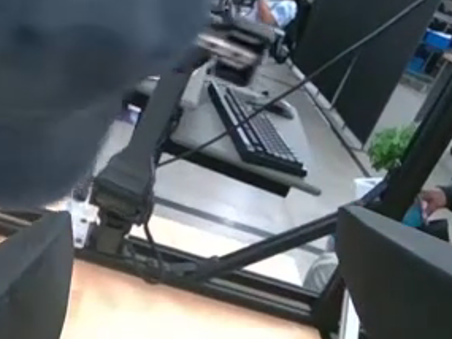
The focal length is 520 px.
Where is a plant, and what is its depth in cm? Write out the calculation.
Pixel: (386, 141)
Opposite edges: (377, 170), (397, 127)
Apparent size = √((397 - 377)² + (170 - 127)²) = 47 px
Physical size ≈ 15.6 cm
Depth = focal length × physical size / apparent size = 520 × 15.6 / 47 = 172.6 cm
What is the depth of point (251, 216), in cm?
290.8
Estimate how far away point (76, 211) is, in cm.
82.6
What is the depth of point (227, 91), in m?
1.459
